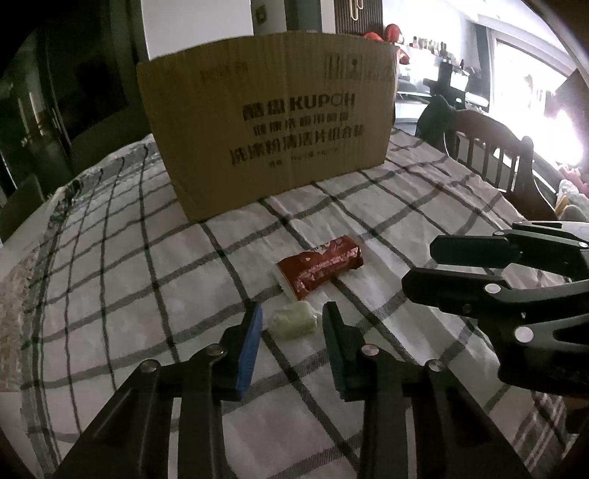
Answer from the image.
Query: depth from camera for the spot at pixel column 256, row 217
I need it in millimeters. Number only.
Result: 195
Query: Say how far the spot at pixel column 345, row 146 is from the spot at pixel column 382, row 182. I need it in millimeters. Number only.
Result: 58
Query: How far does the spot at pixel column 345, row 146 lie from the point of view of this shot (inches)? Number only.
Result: 8.0
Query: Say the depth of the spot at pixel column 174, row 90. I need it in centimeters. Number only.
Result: 10.6
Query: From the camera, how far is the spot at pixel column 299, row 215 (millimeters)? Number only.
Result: 194
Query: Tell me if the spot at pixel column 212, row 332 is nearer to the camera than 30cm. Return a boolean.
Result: true
